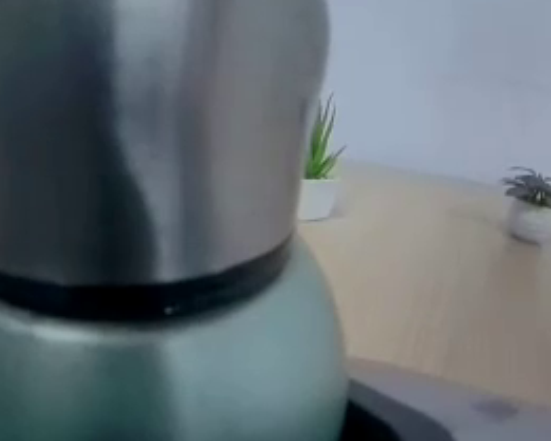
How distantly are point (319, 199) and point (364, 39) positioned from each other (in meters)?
0.65

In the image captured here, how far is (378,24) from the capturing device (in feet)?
2.54

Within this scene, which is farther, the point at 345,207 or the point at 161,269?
the point at 345,207

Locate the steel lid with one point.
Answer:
(112, 68)

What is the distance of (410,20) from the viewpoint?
2.429ft

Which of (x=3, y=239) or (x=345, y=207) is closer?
(x=3, y=239)

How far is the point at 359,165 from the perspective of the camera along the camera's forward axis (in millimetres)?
802

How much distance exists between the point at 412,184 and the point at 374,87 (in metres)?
0.32

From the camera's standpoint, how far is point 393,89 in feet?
2.65

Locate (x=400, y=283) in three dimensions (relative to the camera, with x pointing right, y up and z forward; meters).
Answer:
(0.094, -0.046, 0.253)

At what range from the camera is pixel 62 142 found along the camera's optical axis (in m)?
0.04

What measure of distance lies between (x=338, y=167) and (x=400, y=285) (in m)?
0.50

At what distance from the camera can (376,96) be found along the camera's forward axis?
2.728 feet

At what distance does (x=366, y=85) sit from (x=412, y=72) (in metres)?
0.12

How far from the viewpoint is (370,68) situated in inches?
32.20

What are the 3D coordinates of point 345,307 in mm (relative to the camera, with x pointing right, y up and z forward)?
(45, -54, 213)

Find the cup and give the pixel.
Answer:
[125, 410]

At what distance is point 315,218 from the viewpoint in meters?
0.37
